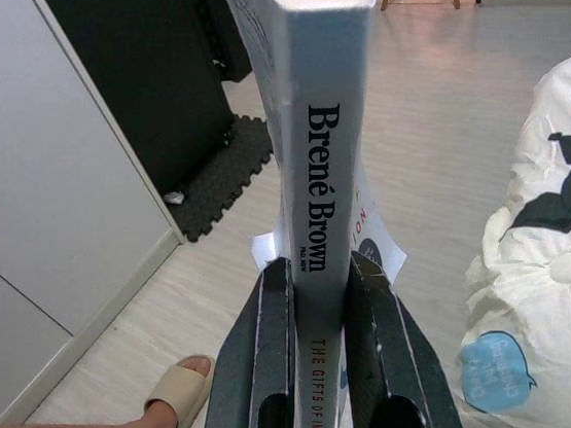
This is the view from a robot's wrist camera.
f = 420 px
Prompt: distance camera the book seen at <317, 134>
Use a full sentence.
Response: From the lens, the book seen at <317, 134> is about 2.5 in away.

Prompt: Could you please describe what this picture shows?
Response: A black gripper is holding a white book with "Brené Brown" on its spine above a pale wood-look floor, with a person's slippered foot at the lower left and white patterned fabric on the right.

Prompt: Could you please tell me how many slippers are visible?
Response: One slipper.

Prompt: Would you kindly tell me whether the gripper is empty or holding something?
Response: The gripper is holding something between its jaws.

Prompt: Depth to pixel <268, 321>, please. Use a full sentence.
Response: Pixel <268, 321> lies at roughly 3.0 in from the camera.

